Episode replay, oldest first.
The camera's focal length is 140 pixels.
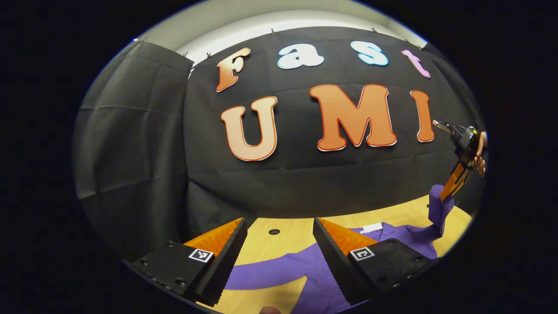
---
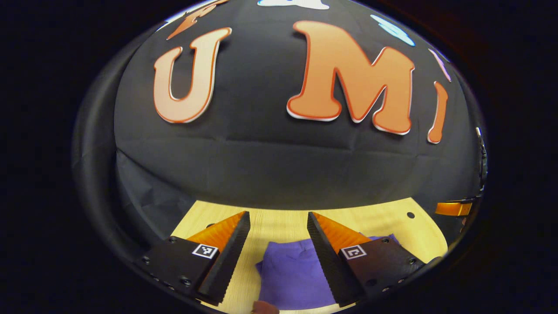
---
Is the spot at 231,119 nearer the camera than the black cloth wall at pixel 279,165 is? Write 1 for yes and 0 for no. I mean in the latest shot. 1
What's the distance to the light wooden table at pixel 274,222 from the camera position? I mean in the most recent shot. about 17.3 inches
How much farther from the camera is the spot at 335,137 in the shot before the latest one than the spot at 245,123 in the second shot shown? 9.9 inches
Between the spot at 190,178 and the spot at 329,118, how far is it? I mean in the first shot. about 38.5 inches
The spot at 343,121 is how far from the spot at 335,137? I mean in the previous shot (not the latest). about 3.4 inches
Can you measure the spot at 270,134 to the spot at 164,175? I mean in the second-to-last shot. about 27.9 inches
